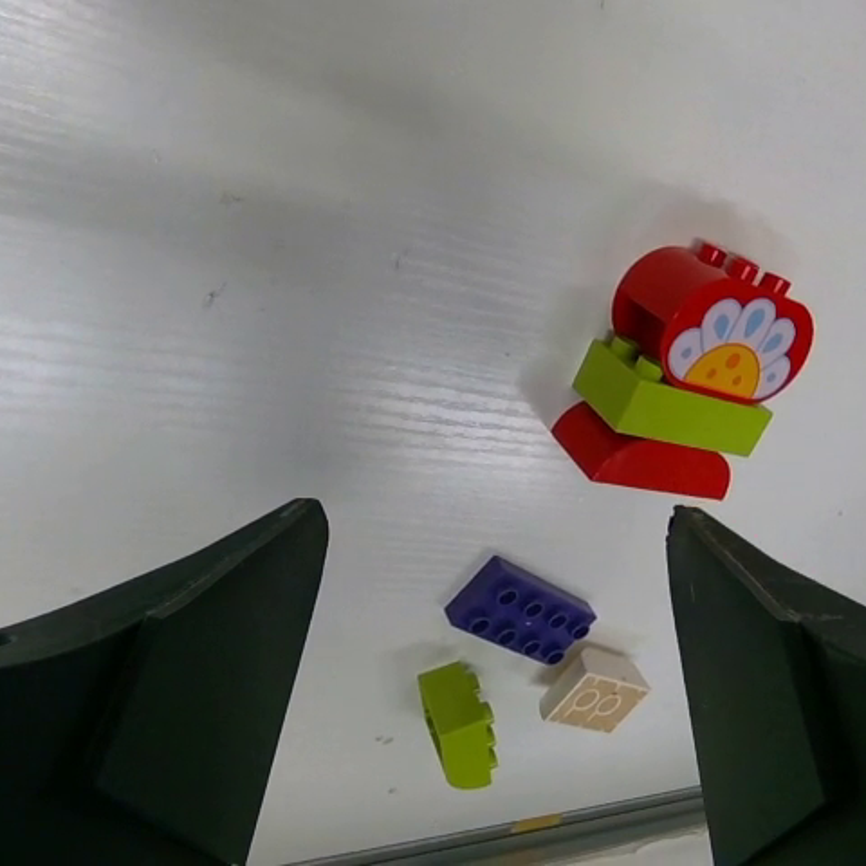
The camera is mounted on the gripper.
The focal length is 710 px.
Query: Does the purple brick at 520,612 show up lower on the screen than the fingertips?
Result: Yes.
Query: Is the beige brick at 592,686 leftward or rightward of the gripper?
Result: Pretty sure it's right.
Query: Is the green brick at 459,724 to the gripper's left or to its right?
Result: Left for the green brick at 459,724.
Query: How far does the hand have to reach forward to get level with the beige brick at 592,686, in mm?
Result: Still 34 millimeters.
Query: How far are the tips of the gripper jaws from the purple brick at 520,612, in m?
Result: The fingertips are 0.144 meters from the purple brick at 520,612.
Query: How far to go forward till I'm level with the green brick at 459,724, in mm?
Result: Approximately 8 millimeters.
